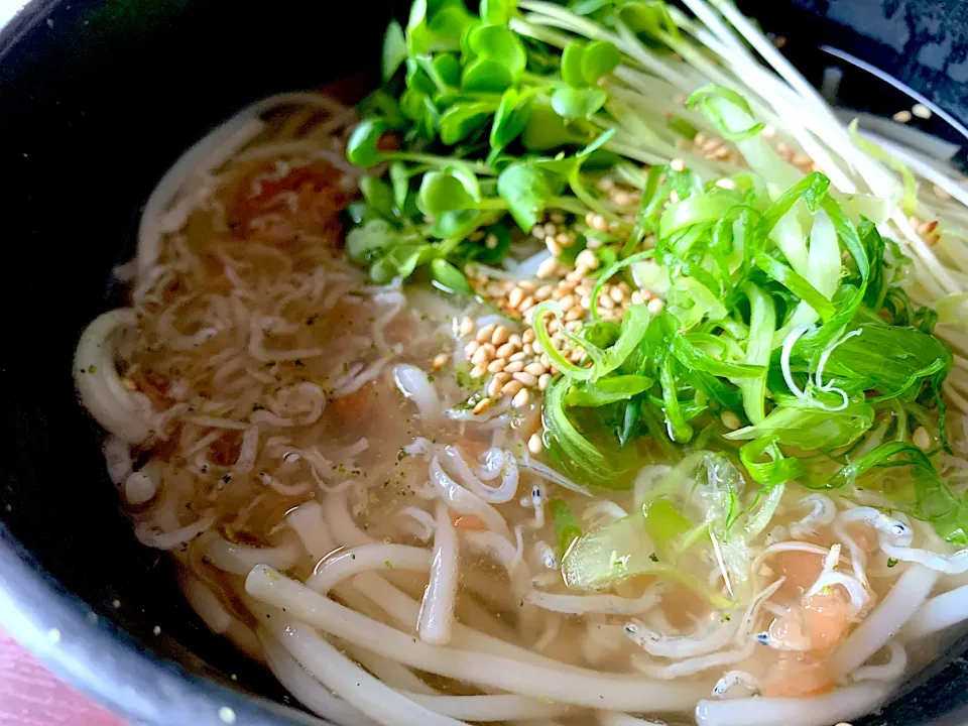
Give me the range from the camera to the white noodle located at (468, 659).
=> I'd say 16.8 centimetres.
